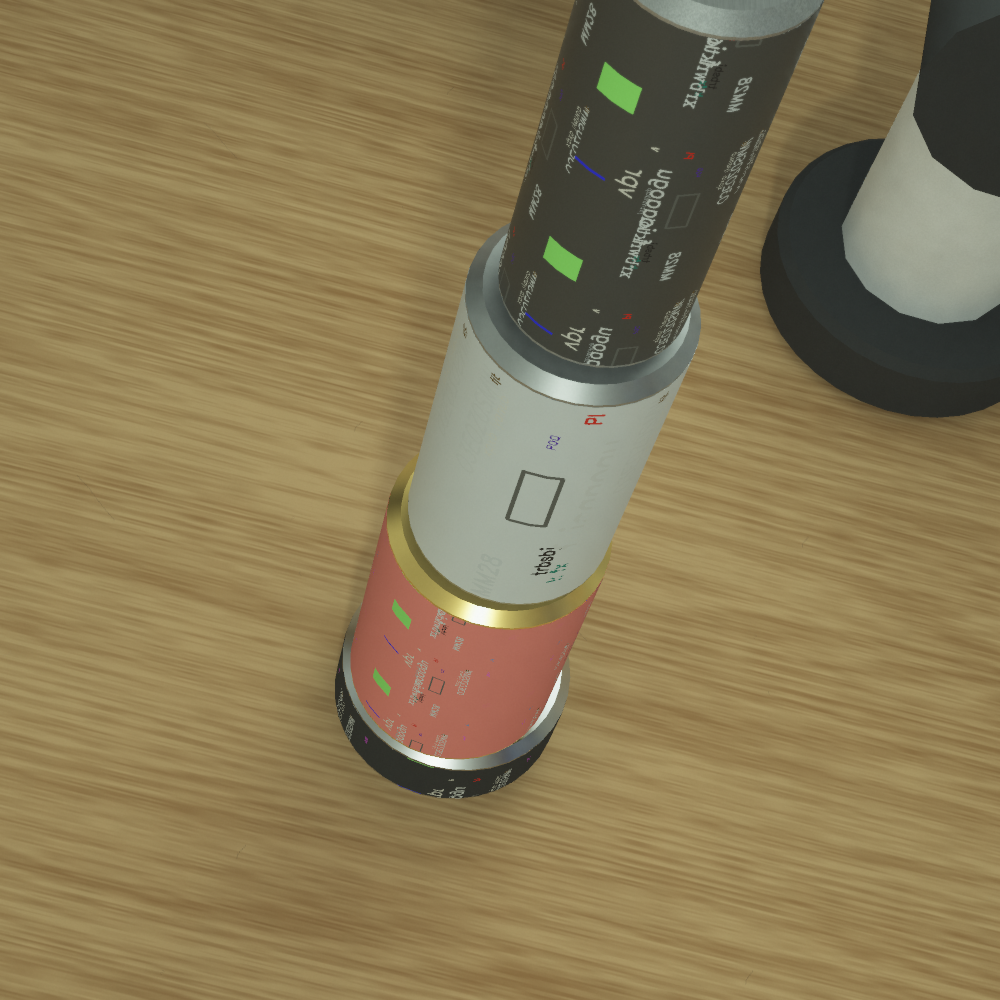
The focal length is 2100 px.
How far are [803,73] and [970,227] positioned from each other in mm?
194

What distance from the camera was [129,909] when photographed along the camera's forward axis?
73.7 cm

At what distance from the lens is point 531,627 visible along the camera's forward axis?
662 mm

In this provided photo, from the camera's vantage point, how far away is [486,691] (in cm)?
69.8

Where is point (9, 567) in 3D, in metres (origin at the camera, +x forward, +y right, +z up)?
(0.797, -0.186, -0.026)

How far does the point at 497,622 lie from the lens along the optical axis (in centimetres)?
65.9

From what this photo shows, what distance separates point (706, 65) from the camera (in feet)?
1.499

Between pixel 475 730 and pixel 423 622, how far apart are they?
0.225 ft

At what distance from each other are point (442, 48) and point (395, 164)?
7.5cm

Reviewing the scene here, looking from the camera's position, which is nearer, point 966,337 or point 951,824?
point 951,824

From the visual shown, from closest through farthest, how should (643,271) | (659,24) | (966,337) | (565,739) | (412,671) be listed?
(659,24) < (643,271) < (412,671) < (565,739) < (966,337)

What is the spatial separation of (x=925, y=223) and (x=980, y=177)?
5.8 cm

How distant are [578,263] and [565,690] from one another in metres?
0.283

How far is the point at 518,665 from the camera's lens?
0.685 meters

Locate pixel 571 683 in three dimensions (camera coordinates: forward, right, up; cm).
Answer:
(81.4, 2.8, -7.1)

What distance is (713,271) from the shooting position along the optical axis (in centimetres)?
93.1

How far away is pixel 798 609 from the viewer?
84.9 centimetres

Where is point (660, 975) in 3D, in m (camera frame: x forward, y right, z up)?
(0.759, 0.058, -0.172)

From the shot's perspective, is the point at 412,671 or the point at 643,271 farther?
the point at 412,671

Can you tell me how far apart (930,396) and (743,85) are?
17.66 inches

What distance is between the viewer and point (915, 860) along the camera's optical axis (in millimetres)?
801

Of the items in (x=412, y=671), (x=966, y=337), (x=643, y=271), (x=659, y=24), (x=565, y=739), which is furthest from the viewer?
(x=966, y=337)
